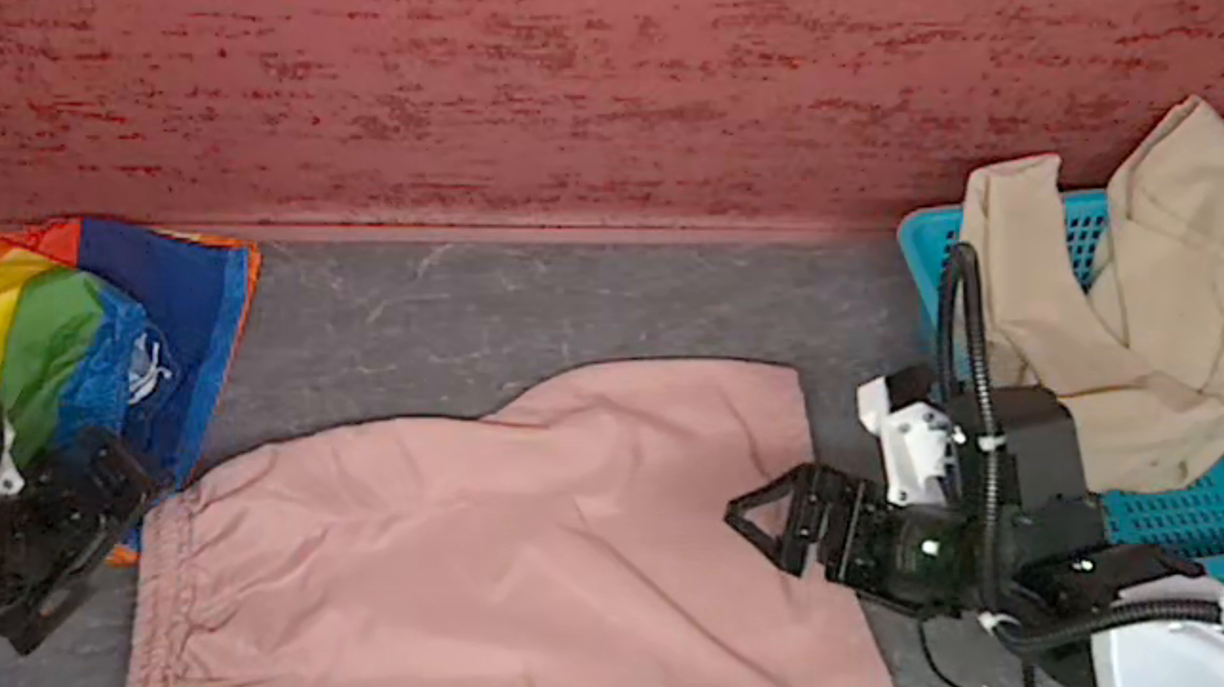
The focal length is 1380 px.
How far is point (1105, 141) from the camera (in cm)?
120.1
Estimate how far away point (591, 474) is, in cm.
106.5
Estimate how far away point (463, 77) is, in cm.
114.8
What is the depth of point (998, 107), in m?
1.177
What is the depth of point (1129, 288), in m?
1.129
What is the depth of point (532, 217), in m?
1.279
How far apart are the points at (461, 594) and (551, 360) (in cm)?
23.5
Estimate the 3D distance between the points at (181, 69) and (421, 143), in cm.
21.1
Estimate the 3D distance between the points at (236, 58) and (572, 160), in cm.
30.1
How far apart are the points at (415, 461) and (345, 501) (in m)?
0.065
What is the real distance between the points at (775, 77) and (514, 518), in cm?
42.9
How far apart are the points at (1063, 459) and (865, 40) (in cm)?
51.1
